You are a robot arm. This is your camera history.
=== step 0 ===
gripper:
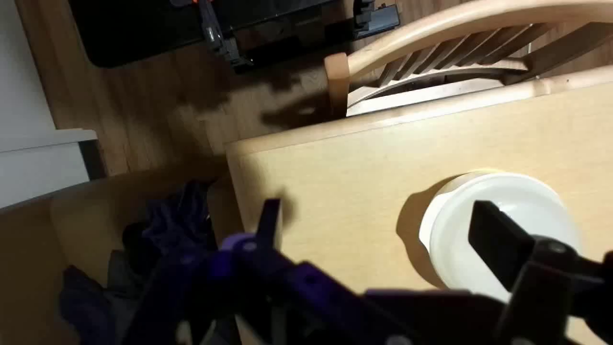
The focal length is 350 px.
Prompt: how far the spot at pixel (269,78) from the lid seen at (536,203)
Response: 103.5 cm.

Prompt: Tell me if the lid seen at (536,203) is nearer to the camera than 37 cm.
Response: No.

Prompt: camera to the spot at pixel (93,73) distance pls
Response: 134.1 cm.

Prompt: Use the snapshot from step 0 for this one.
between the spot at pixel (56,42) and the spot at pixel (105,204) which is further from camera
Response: The spot at pixel (56,42).

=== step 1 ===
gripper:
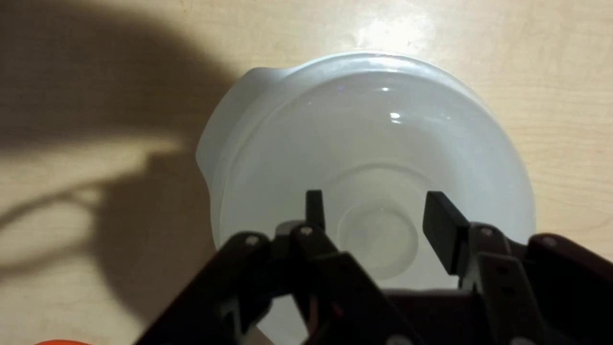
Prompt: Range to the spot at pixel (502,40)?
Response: 30.1 cm.

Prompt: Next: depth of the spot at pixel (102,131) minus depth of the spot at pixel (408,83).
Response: 12.0 cm.

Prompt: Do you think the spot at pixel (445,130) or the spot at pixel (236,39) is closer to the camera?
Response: The spot at pixel (445,130).

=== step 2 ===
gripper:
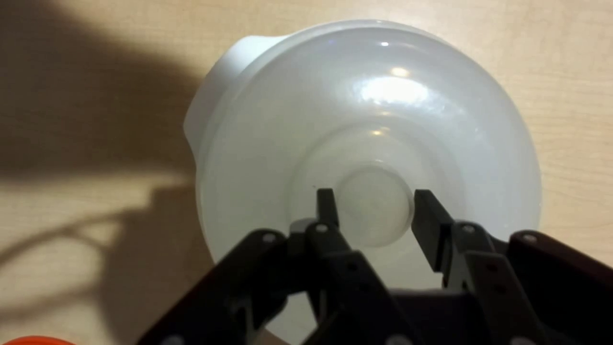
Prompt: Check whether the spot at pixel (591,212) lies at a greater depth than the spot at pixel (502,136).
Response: Yes.

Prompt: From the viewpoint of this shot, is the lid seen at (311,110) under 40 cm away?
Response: Yes.

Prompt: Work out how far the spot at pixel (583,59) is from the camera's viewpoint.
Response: 30.0 cm.

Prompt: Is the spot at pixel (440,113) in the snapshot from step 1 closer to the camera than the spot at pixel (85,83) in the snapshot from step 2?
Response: Yes.

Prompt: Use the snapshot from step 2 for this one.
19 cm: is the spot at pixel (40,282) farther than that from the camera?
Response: Yes.

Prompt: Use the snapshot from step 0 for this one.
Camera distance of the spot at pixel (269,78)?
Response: 132.0 cm.

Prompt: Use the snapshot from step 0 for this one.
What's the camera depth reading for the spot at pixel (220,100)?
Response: 134.3 cm.

